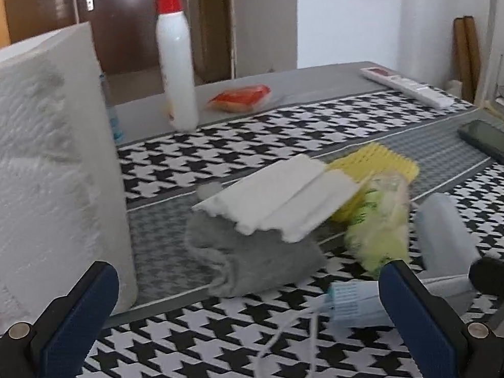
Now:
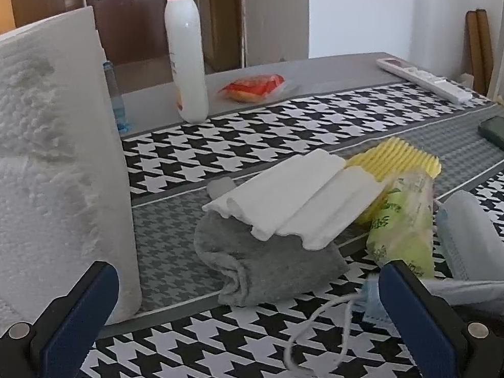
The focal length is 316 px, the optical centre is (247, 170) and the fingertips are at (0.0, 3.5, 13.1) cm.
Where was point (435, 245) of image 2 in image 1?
[412, 240]
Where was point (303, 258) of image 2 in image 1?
[284, 252]
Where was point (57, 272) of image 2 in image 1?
[61, 263]
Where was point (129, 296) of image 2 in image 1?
[125, 290]
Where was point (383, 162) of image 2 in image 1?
[362, 166]
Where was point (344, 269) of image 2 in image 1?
[323, 262]
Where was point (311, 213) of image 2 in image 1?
[291, 210]
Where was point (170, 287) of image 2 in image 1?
[164, 281]
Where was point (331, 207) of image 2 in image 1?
[310, 205]
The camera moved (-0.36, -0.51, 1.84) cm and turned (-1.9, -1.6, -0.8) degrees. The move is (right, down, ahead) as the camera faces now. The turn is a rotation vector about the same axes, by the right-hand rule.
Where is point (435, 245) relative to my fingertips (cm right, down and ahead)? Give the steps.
In image 1: (412, 240)
Lens distortion: too large to triangulate
Depth by eye ≈ 19.2 cm
Right of the camera ≈ 13.4 cm
Down from the camera ≈ 5.3 cm
Offset = (right, down, depth) - fingertips = (13.4, 5.3, 19.2) - (0.0, 3.5, 13.1) = (13.4, 1.8, 6.1) cm
Between the fingers? no
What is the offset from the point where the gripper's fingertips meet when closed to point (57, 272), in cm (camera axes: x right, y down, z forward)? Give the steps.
In image 1: (61, 263)
Lens distortion: noticeable, but triangulation still works here
Without the rotation = (61, 263) rotated by (1.9, 1.6, 0.8) degrees = (73, 248)
Parallax in y = 248 - 272 = -24 px
Pixels from centre = 248 - 170 = 78 px
Depth = (focal length * move down - pixels from centre * move ahead) / parallax = (316 * (-0.51) - 78 * 1.84) / (-24) = (-161.16 - 143.52) / (-24) = -304.68 / (-24) = 12.7 cm
Right of the camera ≈ -9.2 cm
Down from the camera ≈ 4.9 cm
Offset = (right, down, depth) - fingertips = (-9.2, 4.9, 12.7) - (0.0, 3.5, 13.1) = (-9.2, 1.4, -0.4) cm
Between the fingers? no
